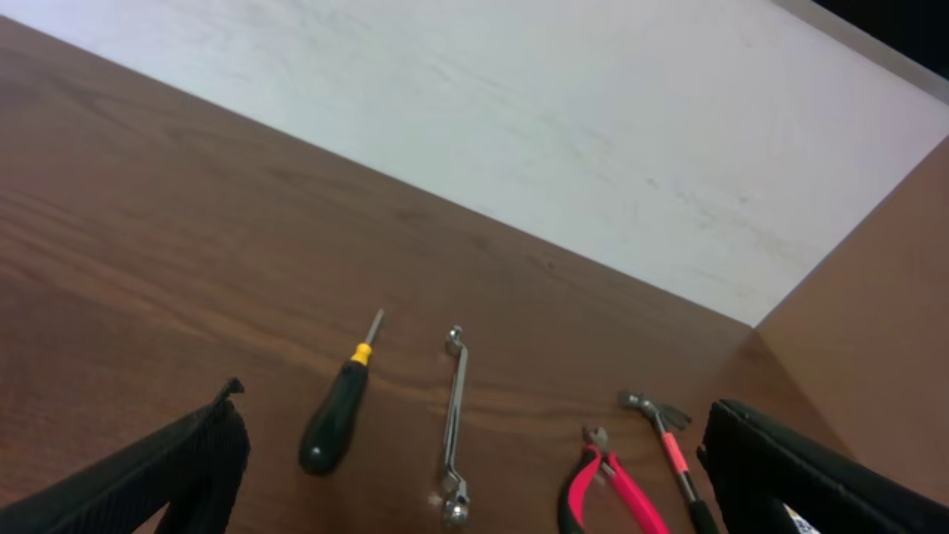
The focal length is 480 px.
> What lateral and vertical jog brings the TCP onto the line toward the metal wrench at pixel (452, 482), in inches? Roughly is fine. Count right and down as positive.
[0, 6]
> Which direction, left or right, aligns the end effector with the black-and-yellow screwdriver at pixel (328, 435)?
left
> Is the gripper going to be short of the black-and-yellow screwdriver at pixel (328, 435) even after moving 4in in the direction it points?
Yes.
> Along the approach direction, how far is the metal wrench at pixel (452, 482) past the fingertips, in inches? Roughly is fine.
5
